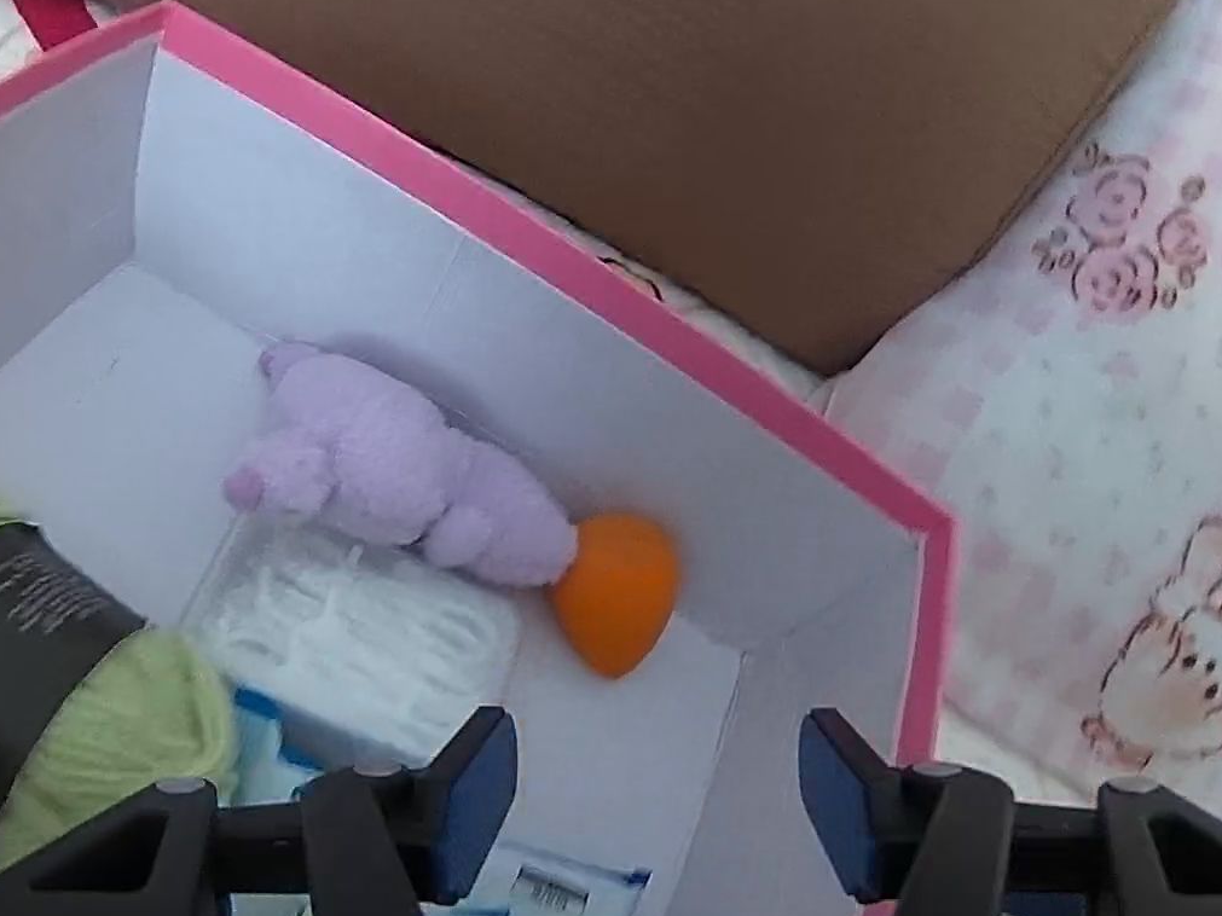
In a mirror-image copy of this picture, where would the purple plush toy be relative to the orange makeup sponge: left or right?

right

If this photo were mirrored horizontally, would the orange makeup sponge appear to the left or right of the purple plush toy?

left

